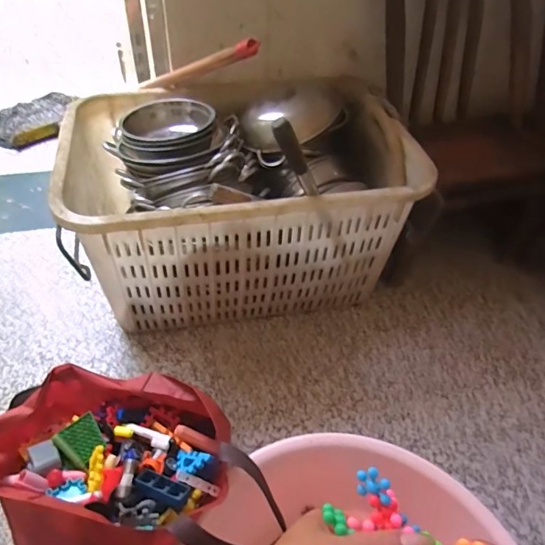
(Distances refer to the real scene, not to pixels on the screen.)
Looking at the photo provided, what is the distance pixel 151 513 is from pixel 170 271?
0.427 m

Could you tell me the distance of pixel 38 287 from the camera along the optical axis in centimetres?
109.2

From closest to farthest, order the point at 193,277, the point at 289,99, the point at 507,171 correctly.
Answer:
the point at 193,277, the point at 289,99, the point at 507,171

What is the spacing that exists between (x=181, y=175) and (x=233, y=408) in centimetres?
48.4

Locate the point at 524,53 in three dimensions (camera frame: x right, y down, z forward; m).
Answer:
(0.628, -0.545, 1.162)

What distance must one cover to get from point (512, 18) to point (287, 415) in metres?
1.079

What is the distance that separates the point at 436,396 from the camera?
94.6cm

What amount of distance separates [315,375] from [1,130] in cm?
153.7

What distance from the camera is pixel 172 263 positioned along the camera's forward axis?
0.818 m

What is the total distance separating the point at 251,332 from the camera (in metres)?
1.028

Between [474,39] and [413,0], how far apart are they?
211 mm

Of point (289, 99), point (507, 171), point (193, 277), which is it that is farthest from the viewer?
point (507, 171)

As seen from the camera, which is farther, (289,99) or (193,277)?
(289,99)

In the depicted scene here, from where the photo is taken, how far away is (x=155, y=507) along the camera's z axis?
0.541 meters

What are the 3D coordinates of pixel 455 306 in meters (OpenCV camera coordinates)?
(0.456, 0.087, 1.125)

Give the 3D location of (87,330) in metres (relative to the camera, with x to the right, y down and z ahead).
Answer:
(-0.435, 0.137, 1.001)

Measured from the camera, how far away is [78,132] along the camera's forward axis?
936mm

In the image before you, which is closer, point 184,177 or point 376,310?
point 184,177

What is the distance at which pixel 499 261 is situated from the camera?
4.070 ft

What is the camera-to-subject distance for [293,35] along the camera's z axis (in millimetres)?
1085

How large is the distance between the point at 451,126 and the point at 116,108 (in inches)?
33.59

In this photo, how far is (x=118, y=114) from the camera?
1.061m

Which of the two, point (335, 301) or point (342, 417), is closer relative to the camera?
point (342, 417)
